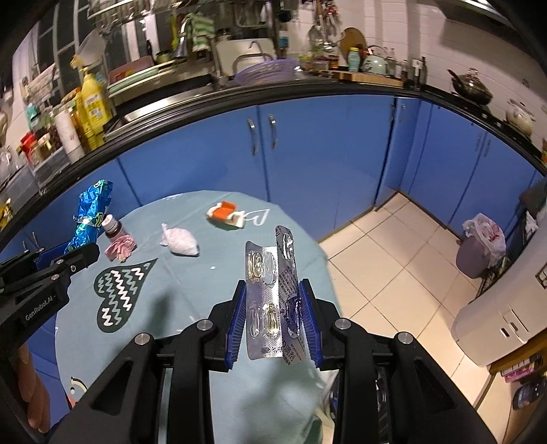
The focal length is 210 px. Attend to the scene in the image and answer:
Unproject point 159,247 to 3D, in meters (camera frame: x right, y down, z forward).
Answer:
(-0.212, 0.028, 0.354)

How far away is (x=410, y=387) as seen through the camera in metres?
0.04

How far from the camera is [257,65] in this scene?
0.52 m

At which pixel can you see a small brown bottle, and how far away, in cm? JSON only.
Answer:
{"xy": [115, 227], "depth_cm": 33.0}

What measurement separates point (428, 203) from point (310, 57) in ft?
3.93

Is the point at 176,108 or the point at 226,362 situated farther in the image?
the point at 176,108

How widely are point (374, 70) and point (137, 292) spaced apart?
156.2 cm

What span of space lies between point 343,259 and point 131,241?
0.94 meters

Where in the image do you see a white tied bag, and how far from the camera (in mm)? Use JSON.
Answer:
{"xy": [179, 241], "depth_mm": 329}

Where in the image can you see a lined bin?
(479, 249)

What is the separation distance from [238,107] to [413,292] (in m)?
1.07

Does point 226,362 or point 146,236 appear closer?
point 226,362

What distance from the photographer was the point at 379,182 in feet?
3.59

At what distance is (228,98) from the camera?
1.416 ft

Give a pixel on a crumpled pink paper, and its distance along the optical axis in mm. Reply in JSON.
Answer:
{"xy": [120, 248], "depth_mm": 329}

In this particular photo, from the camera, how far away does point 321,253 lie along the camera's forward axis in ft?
1.07

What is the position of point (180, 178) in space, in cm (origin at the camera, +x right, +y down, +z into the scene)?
(-23.8, -13.7, 49.1)

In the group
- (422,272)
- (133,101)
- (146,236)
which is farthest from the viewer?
(422,272)

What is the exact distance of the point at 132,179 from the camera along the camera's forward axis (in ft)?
1.36

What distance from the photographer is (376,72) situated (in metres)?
0.93

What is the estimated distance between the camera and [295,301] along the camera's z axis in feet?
0.39
